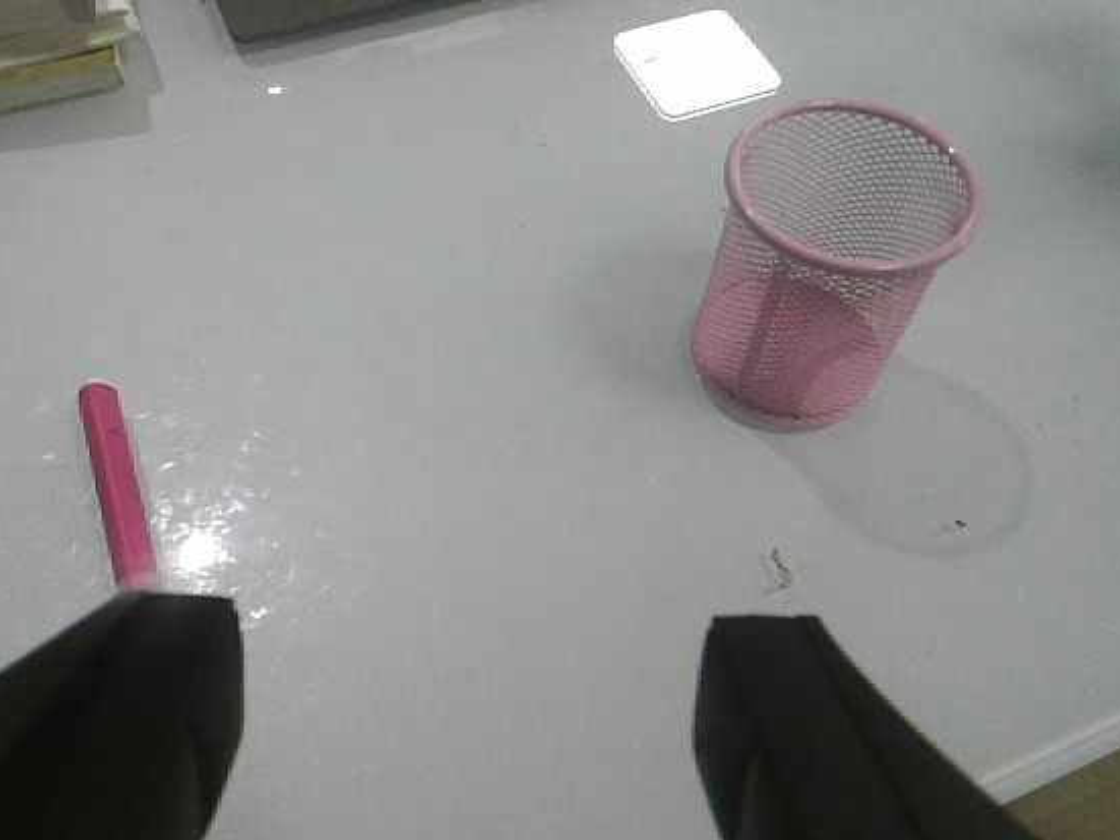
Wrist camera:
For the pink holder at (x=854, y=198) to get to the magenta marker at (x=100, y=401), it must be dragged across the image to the left.
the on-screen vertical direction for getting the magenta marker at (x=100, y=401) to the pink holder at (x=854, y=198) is up
